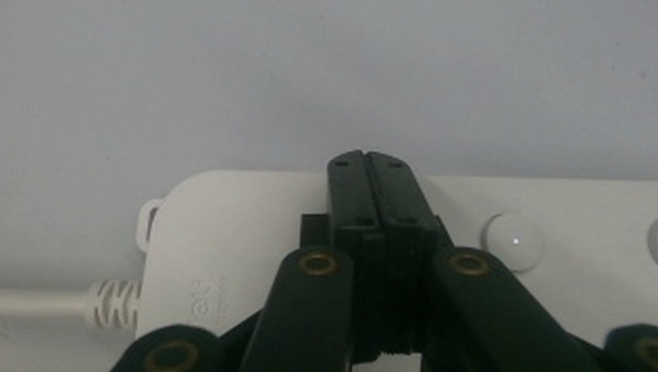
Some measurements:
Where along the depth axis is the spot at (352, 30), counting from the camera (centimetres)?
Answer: 16.6 centimetres.
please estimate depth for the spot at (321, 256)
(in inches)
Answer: 2.9 inches.
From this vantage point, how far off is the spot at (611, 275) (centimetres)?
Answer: 11.7 centimetres.
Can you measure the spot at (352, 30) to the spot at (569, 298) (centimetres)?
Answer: 11.2 centimetres.
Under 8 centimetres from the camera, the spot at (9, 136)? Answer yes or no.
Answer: No.
